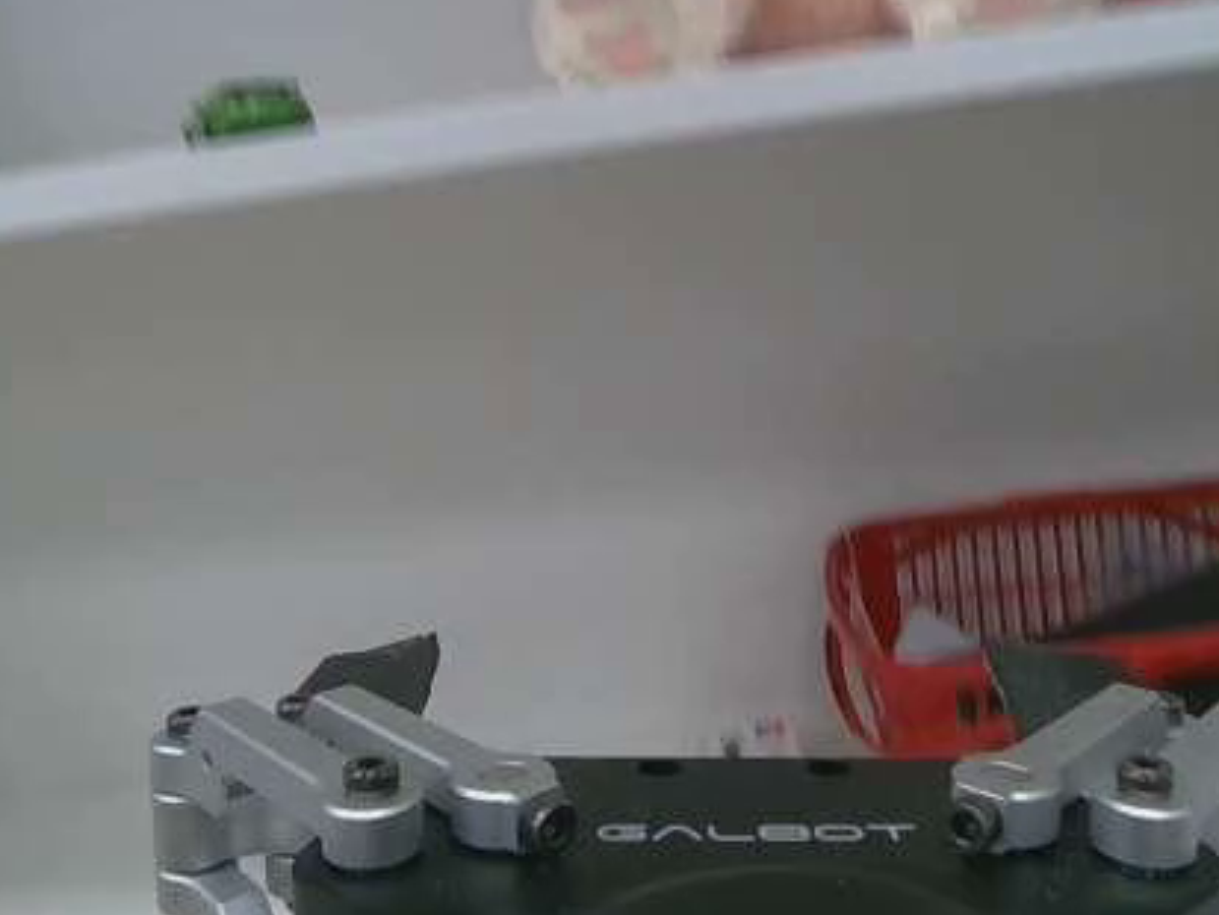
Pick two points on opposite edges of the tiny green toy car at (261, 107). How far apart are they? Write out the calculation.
True size ≈ 4.2 cm
Opposite edges: (188, 120), (304, 100)
Size in pixels = √((304 − 188)² + (120 − 100)²) = 118 px
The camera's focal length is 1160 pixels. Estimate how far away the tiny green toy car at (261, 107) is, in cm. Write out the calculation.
Distance = focal length × true size ÷ size in pixels = 1160 × 4.2 ÷ 118 = 41.3 cm
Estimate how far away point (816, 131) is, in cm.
57.7
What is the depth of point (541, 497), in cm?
62.7
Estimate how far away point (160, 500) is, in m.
0.64
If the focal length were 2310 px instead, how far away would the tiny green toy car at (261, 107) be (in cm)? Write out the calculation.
Distance = focal length × true size ÷ size in pixels = 2310 × 4.2 ÷ 118 = 82.2 cm
